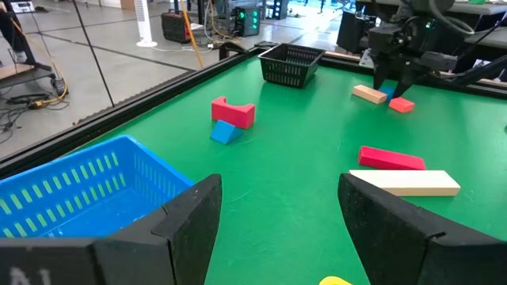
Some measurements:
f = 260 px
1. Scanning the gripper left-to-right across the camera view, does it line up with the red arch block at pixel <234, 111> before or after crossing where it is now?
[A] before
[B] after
A
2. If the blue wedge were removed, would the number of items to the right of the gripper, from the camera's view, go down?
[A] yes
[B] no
B
